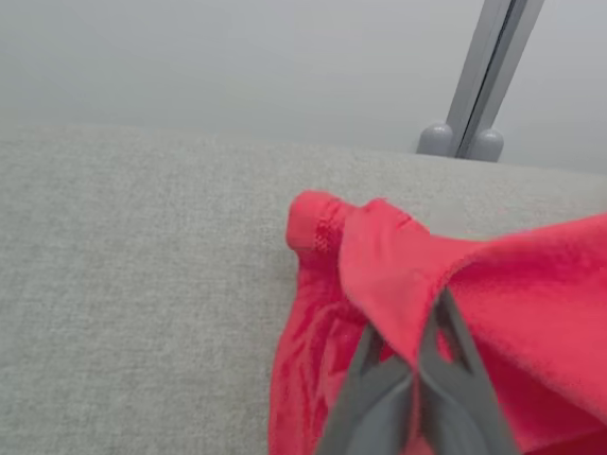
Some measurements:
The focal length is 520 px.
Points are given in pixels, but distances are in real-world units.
Q: Tell me how far it is between the point at (36,248) and the point at (291,378).
A: 4.7 inches.
Q: Tell me how far it is between the point at (122,69) and the point at (518,186).
A: 17.3 inches.
Q: Tell me how far it is between the point at (10,258) and the point at (331,47).
A: 16.4 inches.
Q: Find the depth of the point at (36,248).
A: 9.3 inches.
